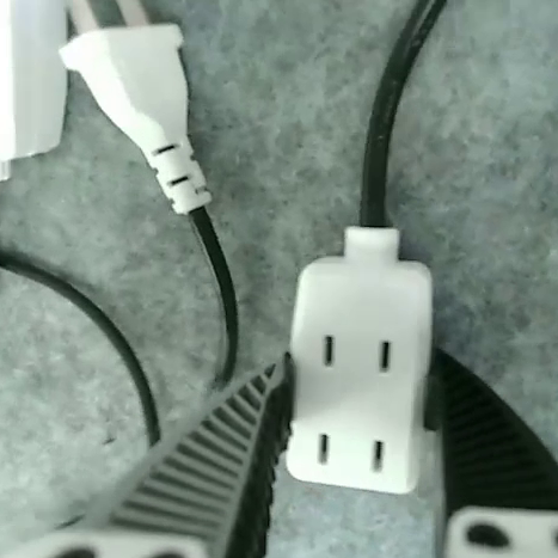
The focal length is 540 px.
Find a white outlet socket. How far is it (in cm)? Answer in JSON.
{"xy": [360, 396], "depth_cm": 11.3}
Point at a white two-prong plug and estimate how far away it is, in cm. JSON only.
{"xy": [127, 72], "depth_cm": 10.7}
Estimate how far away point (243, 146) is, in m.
0.125
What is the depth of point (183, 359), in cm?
14.2
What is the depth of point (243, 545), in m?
0.079
